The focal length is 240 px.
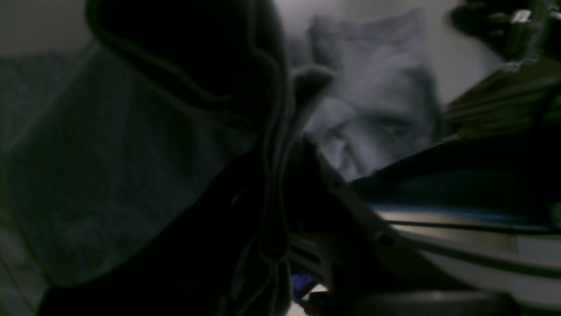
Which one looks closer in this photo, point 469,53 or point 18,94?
point 18,94

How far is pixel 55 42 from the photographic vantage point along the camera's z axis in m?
0.160

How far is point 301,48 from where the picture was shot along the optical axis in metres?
0.264

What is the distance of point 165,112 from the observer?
0.181 meters

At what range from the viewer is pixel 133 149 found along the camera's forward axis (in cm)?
17.5

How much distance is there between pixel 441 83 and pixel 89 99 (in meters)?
0.443

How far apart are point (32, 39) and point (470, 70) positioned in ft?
1.882

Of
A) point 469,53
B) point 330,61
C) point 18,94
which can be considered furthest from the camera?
point 469,53

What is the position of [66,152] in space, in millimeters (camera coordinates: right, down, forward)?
(-147, -6, 159)

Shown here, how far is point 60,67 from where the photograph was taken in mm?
157

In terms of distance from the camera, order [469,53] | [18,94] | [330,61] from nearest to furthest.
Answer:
1. [18,94]
2. [330,61]
3. [469,53]

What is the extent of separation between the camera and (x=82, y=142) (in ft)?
0.534

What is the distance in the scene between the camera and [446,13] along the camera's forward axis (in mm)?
396

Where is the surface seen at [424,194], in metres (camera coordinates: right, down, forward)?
(0.519, 0.127, 0.882)

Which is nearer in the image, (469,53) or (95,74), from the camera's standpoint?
(95,74)

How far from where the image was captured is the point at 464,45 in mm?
413

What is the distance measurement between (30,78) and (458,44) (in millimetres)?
548

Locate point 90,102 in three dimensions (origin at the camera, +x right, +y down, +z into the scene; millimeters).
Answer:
(-136, -41, 164)

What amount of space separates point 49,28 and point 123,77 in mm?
58

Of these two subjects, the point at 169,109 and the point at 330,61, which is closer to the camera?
the point at 169,109

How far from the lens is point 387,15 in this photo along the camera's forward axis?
321mm

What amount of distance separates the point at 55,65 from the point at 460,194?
1.011m

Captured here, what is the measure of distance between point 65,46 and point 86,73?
0.077ft
